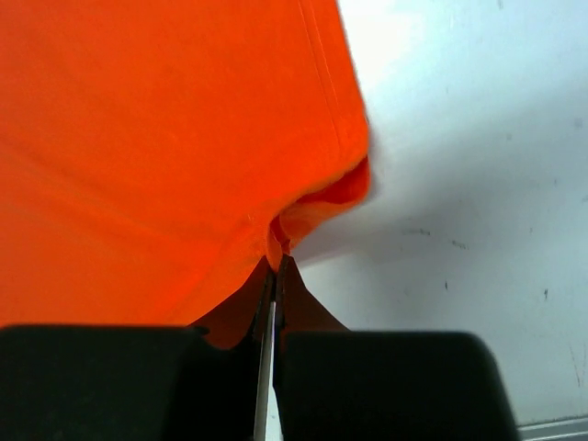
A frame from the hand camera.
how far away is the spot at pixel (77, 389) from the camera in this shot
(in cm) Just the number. 3
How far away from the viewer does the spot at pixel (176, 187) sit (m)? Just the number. 0.22
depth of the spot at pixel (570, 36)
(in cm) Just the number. 16
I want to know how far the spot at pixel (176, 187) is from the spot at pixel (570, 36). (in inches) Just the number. 8
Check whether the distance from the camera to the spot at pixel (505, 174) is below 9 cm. no
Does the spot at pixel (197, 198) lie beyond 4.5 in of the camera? yes
